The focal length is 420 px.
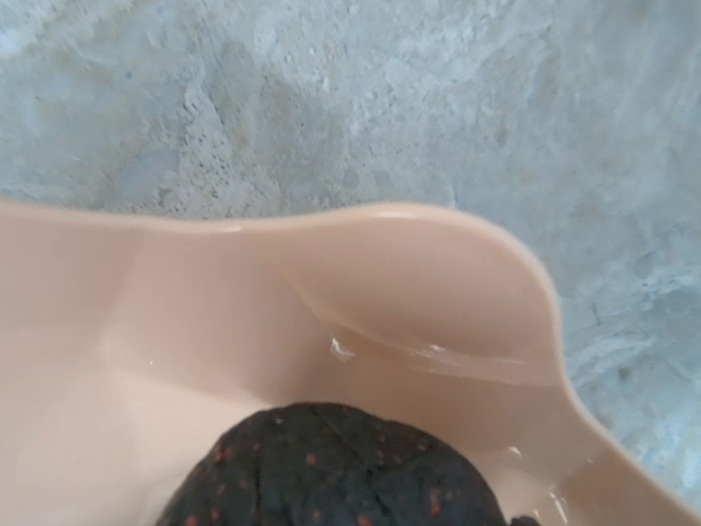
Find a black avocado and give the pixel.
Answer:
[325,479]

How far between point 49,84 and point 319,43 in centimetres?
7.6

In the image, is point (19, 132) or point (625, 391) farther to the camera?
point (625, 391)

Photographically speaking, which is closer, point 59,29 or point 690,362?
point 59,29

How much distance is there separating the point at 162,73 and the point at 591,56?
125mm

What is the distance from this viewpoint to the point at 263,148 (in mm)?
128

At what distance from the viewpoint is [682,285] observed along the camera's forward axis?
14.2 cm

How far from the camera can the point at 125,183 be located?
0.419ft

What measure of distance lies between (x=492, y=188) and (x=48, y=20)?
0.133 m

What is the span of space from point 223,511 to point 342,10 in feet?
0.393

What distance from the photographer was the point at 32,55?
122mm

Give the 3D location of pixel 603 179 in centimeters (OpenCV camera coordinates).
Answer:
(8.0, -2.4, 13.5)

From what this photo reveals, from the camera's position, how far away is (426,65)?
0.418ft

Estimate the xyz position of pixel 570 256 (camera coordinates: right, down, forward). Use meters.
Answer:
(0.072, -0.002, 0.138)

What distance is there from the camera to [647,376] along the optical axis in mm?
146

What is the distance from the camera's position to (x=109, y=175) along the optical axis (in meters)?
0.127

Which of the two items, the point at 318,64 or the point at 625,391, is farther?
the point at 625,391

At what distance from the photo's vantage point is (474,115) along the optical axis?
130 mm
